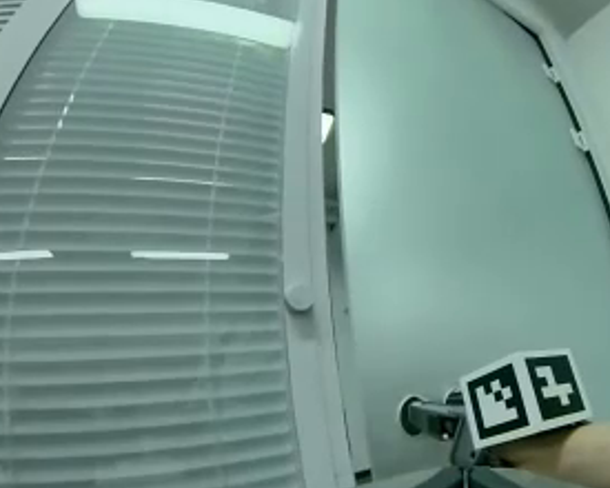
pixel (520, 298) z distance from camera: 496 millimetres
the short metal door handle at (422, 415) z distance from camera: 315 millimetres
pixel (369, 293) z distance from camera: 436 millimetres
pixel (420, 240) z distance from camera: 494 millimetres
pixel (591, 21) z distance from camera: 1053 millimetres
pixel (571, 80) z distance from camera: 962 millimetres
farther from camera (pixel (300, 238) vs pixel (322, 58)): pixel (322, 58)
d(the short metal door handle at (422, 415), pixel (300, 238)): 256 millimetres
